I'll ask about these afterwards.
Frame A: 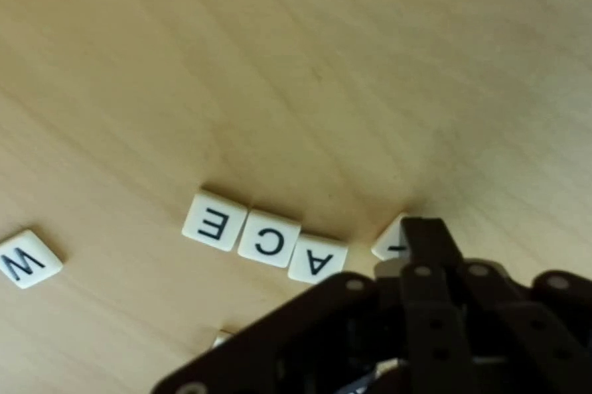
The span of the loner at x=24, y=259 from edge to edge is 1.9 centimetres.
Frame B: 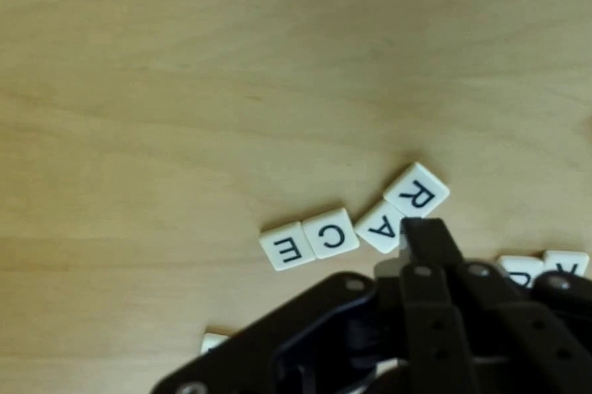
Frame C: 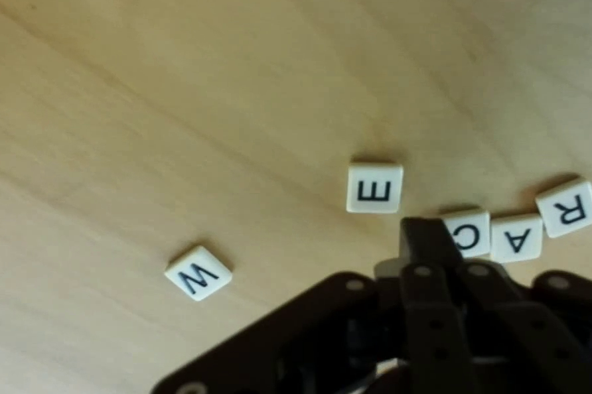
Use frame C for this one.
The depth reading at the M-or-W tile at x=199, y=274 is 18.4 centimetres.
